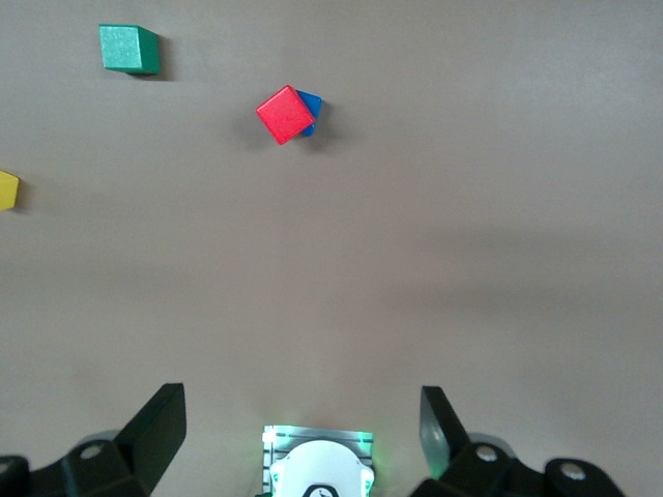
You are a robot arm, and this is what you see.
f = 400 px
80 cm forward along the gripper axis — would that still leave it short of the blue cube at pixel (312, 100)?
Answer:
no
Say the move that gets the fingers lined up with the red block. No need to be exact.
Answer:
Slide 4 cm to the left and 18 cm up.
Given the wrist camera frame, should the end effector be moved up or down to point directly at the blue cube at pixel (312, 100)?
Answer:
Nudge it up.
Would a 40 cm advance of the TCP along its approach vector fall short of the red block?
Answer:
no
